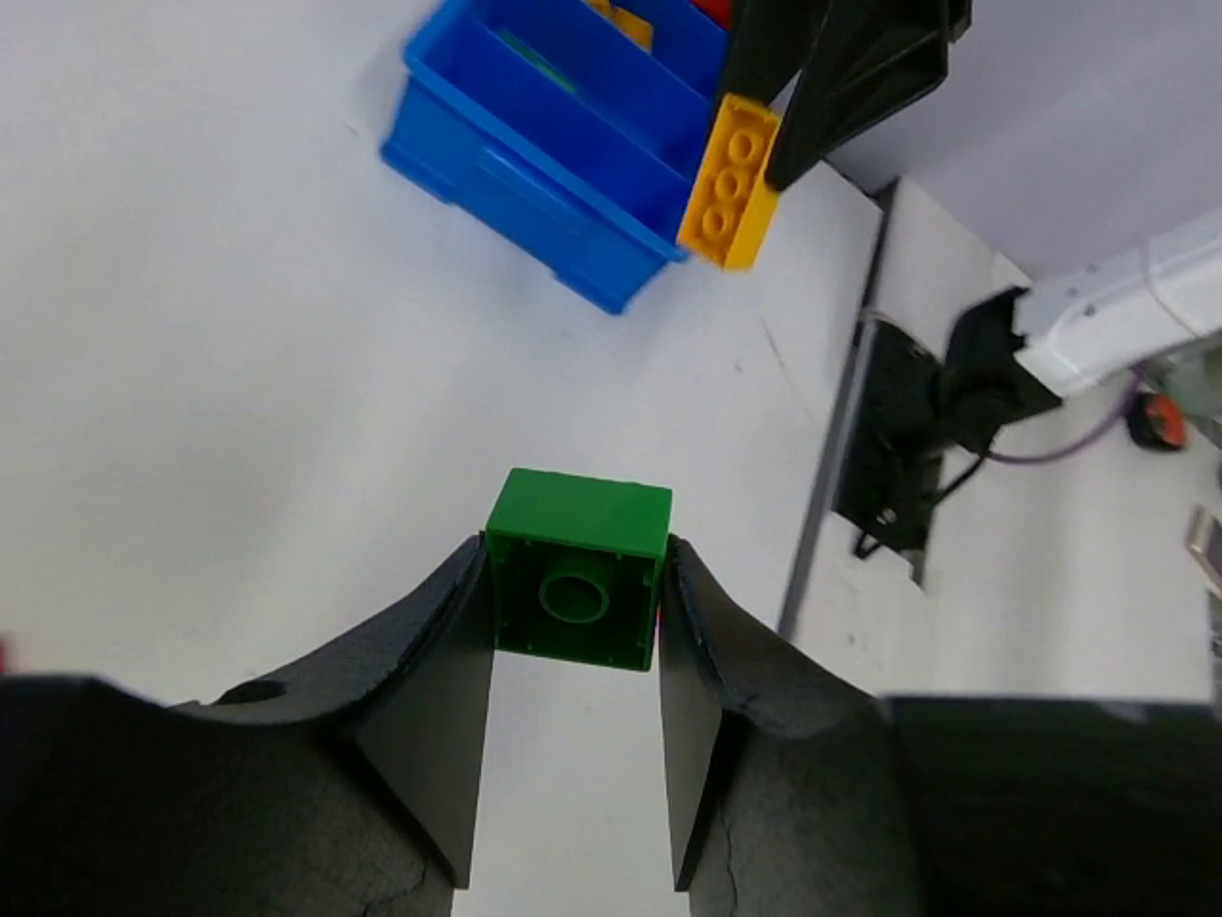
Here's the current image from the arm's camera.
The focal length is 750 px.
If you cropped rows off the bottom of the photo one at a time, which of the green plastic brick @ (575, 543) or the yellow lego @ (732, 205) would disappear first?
the green plastic brick
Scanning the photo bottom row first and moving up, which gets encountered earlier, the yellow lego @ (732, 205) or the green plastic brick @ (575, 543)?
the green plastic brick
